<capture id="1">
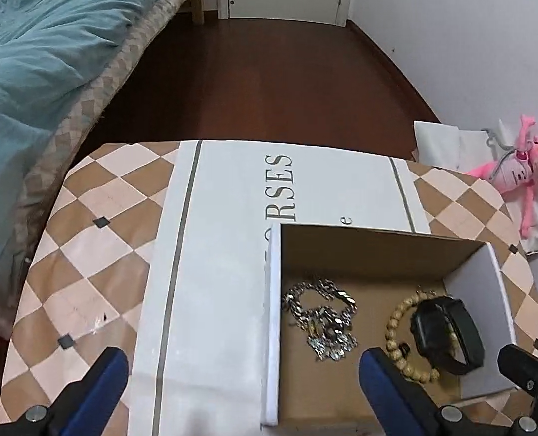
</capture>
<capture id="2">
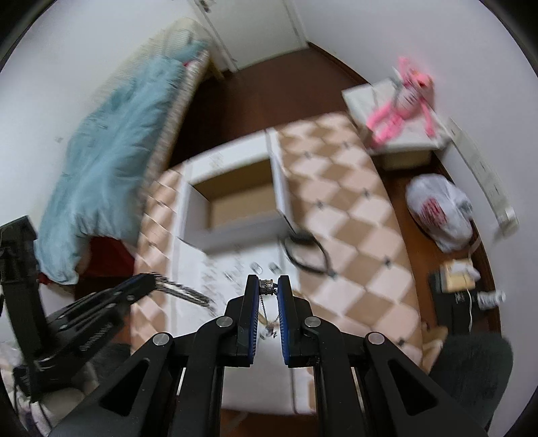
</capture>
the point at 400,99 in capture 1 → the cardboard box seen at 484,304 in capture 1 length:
146 cm
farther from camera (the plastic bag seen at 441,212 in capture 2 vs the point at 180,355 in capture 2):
the plastic bag seen at 441,212 in capture 2
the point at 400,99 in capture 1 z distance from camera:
138 cm
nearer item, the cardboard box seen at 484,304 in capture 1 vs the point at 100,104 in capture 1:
the cardboard box seen at 484,304 in capture 1
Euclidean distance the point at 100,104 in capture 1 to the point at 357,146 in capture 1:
89 cm
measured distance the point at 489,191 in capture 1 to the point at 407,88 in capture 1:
126 cm
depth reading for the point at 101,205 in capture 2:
45 cm
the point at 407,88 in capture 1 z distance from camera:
136 cm
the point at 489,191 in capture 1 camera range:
35 cm
